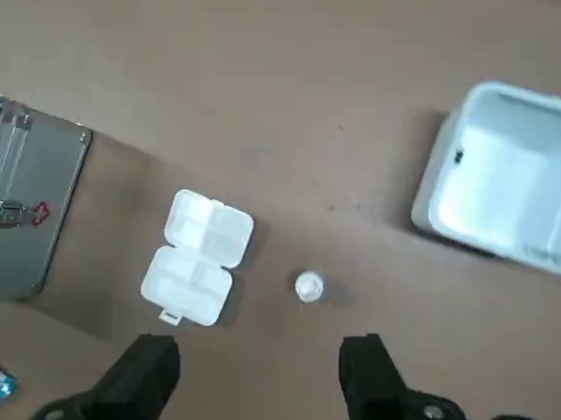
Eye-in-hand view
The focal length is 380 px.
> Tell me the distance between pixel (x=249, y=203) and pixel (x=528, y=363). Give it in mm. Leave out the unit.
395
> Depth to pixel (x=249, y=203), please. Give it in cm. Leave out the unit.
50.5
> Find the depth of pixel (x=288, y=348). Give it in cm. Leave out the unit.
49.3
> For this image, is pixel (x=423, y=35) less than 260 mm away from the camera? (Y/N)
N.
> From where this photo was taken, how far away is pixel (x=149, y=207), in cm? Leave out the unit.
52.5
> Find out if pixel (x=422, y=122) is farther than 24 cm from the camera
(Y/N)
Y.
